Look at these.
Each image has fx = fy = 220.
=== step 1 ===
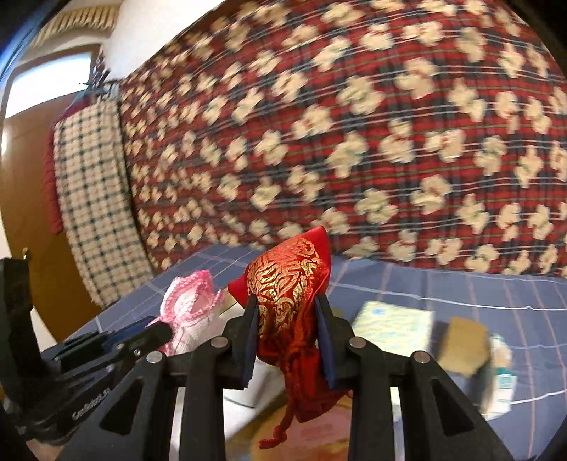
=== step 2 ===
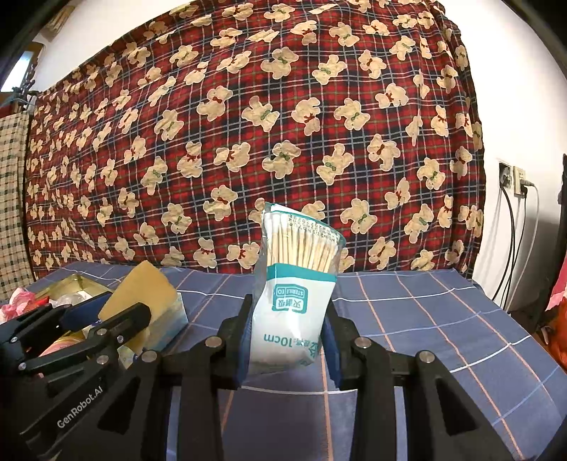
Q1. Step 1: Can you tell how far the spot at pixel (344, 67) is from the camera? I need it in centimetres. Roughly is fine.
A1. 28

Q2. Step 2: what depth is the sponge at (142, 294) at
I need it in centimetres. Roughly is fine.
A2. 13

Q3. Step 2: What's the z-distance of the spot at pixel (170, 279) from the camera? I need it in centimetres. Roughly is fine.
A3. 42

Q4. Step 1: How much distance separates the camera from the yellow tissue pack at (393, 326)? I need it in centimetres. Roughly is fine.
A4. 21

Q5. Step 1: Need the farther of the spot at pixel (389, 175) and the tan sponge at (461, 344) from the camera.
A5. spot at pixel (389, 175)

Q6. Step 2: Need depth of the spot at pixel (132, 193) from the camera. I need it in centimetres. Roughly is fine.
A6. 41

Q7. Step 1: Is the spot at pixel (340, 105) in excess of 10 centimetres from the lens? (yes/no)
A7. Yes

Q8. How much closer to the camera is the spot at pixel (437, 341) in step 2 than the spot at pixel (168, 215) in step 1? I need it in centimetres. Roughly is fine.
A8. 56

